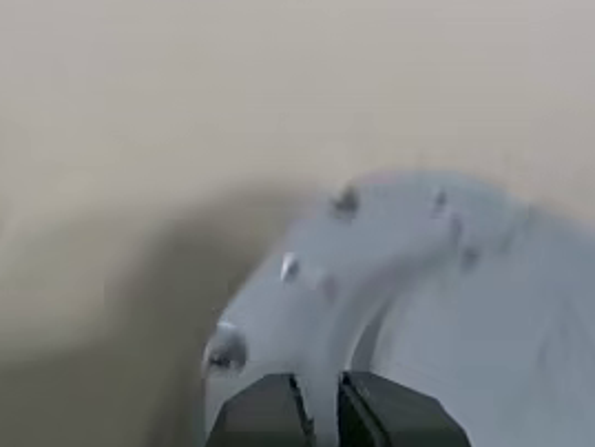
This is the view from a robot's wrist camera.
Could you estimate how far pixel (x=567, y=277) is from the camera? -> 5.1 inches
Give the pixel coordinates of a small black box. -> not in frame
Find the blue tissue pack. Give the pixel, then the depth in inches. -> not in frame
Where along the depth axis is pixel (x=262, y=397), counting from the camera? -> 3.5 inches
